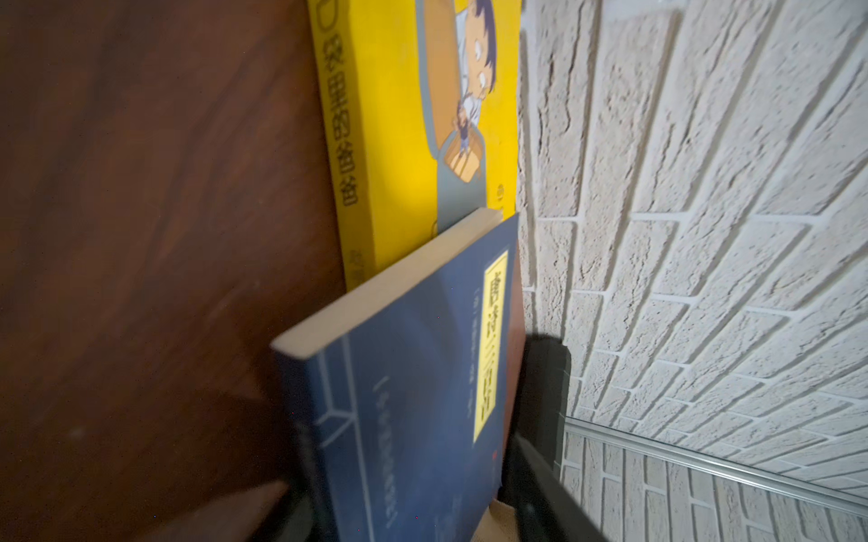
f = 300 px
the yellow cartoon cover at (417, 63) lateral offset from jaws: left by 0.003 metres
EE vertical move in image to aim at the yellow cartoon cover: up
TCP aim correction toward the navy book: left by 0.001 metres, up by 0.038 metres
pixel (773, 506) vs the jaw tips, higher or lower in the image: lower
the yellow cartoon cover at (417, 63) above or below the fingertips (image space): above
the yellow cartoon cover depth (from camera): 0.092 metres
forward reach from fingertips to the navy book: 0.011 metres
